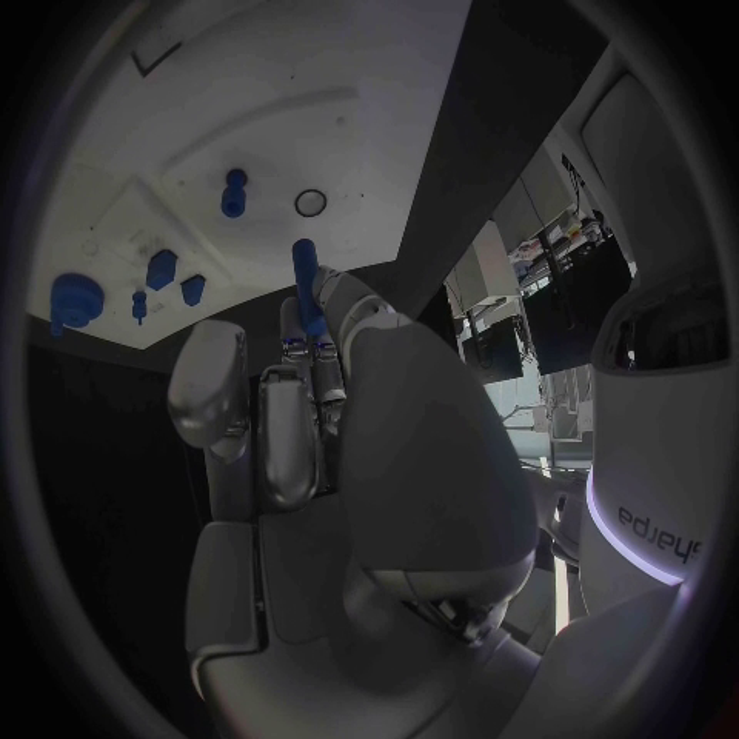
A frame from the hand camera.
Work out which of the surface at (411,148) and the surface at (468,203) is closer to the camera.
Answer: the surface at (411,148)
What's farther from the viewpoint: the surface at (308,256) or the surface at (257,319)?
Answer: the surface at (257,319)
Guess how far the surface at (538,231) is from the lens.
Answer: about 658 mm
What's the distance to the surface at (222,216) from the camera position?
Answer: about 104 mm
Estimate how far from the lens the surface at (197,276) is.
Answer: about 139 mm
